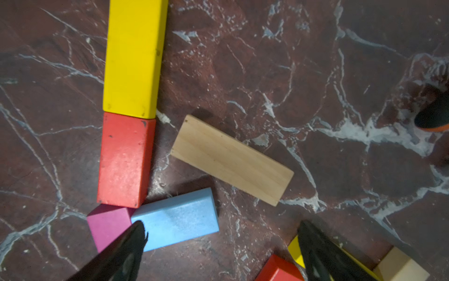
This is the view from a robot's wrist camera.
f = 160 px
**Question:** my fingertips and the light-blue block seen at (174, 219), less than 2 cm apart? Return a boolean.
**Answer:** False

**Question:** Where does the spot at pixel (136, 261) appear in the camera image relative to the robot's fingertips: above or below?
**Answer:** Below

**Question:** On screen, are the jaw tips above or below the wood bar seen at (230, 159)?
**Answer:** Below

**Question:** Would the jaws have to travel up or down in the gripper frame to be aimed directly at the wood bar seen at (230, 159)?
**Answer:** Up

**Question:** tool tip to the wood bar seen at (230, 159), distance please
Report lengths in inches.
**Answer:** Approx. 1.6 in

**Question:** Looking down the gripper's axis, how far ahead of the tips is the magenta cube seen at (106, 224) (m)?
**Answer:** Approx. 0.013 m

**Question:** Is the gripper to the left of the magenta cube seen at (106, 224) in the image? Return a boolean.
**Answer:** False

